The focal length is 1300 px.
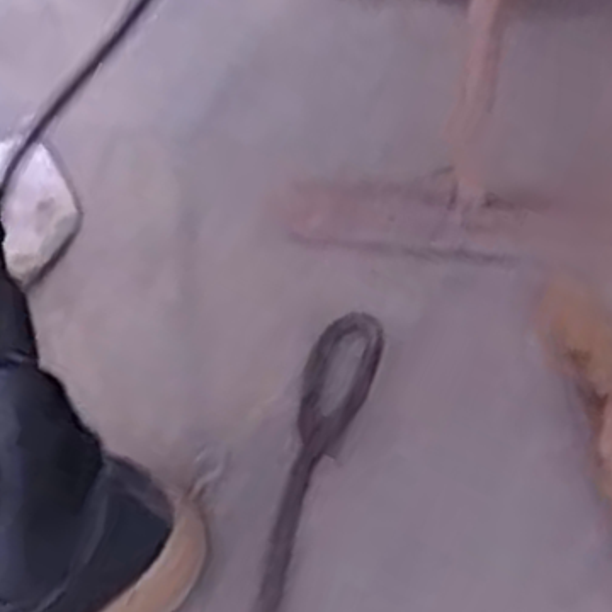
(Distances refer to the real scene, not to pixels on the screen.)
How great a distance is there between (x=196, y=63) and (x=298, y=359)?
0.260m

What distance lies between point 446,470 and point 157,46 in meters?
0.370

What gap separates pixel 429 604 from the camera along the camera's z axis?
654mm

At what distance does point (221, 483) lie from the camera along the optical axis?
683mm

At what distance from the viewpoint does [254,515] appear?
673 mm

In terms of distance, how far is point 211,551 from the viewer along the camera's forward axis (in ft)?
2.167

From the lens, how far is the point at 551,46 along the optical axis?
730 millimetres

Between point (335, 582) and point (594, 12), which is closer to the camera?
point (335, 582)

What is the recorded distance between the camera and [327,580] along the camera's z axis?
0.656 metres

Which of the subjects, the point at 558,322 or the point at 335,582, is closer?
the point at 335,582

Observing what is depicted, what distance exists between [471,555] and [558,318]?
14.8 centimetres

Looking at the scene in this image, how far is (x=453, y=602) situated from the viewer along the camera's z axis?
654 millimetres

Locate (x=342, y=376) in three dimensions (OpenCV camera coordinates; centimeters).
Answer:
(2.0, 3.9, 71.2)

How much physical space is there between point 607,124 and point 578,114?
1.8cm

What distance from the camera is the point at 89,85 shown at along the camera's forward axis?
0.852 metres

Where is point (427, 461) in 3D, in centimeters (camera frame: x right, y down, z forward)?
(6.5, 8.3, 69.5)

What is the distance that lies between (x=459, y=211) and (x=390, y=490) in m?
0.172

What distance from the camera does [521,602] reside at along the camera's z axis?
0.651 meters

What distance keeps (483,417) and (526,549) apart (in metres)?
0.077

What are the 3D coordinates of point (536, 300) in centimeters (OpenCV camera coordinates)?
(13.0, -0.3, 73.6)
